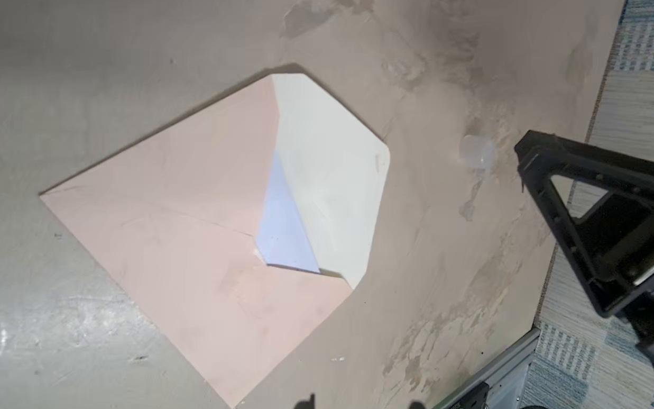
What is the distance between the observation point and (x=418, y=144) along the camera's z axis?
0.929ft

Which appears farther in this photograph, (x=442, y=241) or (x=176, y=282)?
(x=442, y=241)

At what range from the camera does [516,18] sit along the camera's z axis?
0.322 m

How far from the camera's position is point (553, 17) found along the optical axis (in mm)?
365

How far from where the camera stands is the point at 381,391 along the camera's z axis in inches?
13.63

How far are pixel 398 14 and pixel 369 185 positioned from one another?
0.108 m

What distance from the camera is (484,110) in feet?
1.081

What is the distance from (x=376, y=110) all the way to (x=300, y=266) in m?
0.112

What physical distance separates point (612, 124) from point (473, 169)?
0.393 m

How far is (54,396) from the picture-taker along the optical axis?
17.3cm

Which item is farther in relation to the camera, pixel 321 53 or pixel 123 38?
pixel 321 53

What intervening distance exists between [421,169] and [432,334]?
18.8 centimetres

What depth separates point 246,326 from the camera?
0.225 meters

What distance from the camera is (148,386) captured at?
199 mm

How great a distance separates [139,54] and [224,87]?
37 millimetres

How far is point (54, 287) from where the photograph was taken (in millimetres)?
163

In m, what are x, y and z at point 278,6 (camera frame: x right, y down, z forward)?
(-0.024, -0.094, 0.189)

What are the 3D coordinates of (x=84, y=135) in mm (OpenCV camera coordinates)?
(-97, -26, 156)

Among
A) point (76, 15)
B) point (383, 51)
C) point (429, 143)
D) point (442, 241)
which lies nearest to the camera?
point (76, 15)

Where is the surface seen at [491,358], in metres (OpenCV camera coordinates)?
(0.254, 0.223, 0.518)

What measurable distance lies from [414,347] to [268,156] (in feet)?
0.855

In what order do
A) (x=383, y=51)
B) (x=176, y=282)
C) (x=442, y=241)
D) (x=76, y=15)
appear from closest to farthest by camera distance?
1. (x=76, y=15)
2. (x=176, y=282)
3. (x=383, y=51)
4. (x=442, y=241)

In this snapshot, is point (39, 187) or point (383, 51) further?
point (383, 51)
